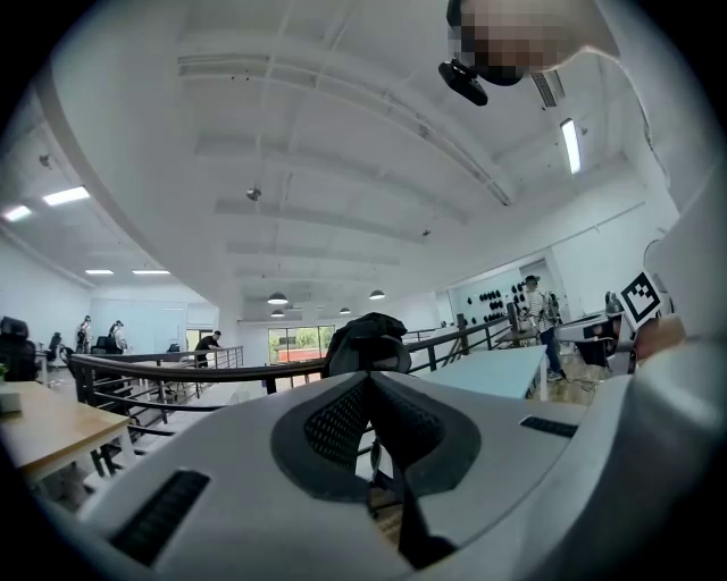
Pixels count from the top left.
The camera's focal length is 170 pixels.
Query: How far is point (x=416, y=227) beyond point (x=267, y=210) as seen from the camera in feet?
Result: Depth difference is 4.5 feet.
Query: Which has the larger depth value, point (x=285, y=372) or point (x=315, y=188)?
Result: Point (x=315, y=188), by depth.
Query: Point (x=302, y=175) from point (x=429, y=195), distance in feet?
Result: The distance is about 8.1 feet.
